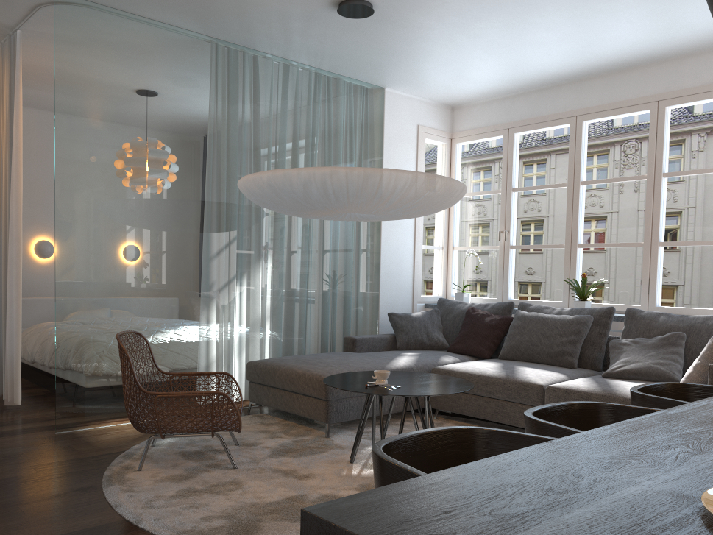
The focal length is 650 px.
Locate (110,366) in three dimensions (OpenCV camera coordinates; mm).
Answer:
(-1672, 674, 4370)

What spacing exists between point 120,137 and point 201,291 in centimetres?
120

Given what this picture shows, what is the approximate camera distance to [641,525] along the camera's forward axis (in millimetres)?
992

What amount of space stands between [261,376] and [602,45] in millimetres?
3466

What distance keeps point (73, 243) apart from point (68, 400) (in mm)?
1025

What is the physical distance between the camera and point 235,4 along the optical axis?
14.1 ft

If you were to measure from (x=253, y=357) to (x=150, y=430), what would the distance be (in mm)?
1800

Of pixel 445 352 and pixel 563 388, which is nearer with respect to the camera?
pixel 563 388

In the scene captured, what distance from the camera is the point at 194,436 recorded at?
11.2 ft

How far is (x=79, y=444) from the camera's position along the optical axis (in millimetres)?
3874

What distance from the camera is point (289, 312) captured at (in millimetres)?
5365

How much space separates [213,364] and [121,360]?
1555mm

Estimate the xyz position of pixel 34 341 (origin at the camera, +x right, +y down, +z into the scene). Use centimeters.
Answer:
(-277, 64, 557)

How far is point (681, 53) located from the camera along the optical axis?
5020 mm

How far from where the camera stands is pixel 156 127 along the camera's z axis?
15.1ft

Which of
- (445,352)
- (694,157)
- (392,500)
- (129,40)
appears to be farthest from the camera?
(694,157)

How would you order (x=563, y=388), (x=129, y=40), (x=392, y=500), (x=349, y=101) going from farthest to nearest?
(x=349, y=101)
(x=129, y=40)
(x=563, y=388)
(x=392, y=500)

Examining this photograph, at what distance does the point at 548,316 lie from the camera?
4.97 meters

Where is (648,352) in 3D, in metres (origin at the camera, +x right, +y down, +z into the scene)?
(1.90, 0.56, 4.22)

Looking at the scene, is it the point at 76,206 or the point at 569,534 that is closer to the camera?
the point at 569,534

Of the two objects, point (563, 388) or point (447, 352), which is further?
point (447, 352)

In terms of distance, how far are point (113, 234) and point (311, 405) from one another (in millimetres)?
1756

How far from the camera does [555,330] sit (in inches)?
190
